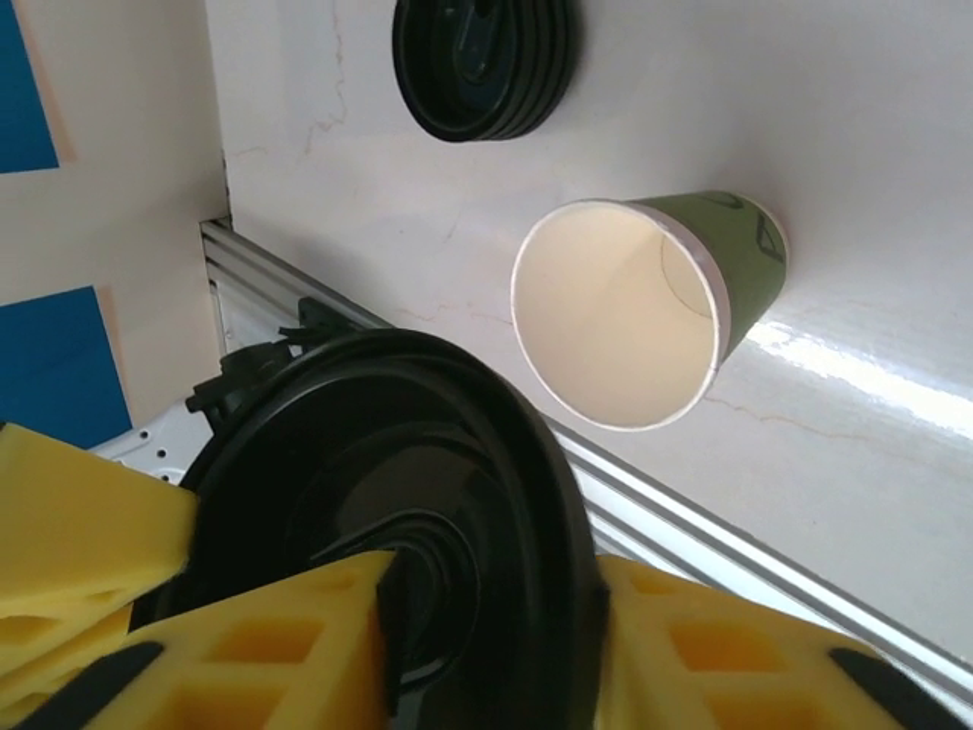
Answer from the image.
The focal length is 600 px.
Suppose you tipped the photo onto its side so its top edge faced right. Which of the black lid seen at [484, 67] or the lidless green paper cup would sit nearer the right edge?

the black lid

If image x increased to the left instead, would the x of the black lid minus the x of the lidless green paper cup be negative or positive?

positive

If you extend the line from the lidless green paper cup through the black lid beyond the black lid, does it keep heading right or left horizontally?

left

With y measured downward from the top of the image, whose center has the higher y number, the lidless green paper cup or the black lid?

the lidless green paper cup

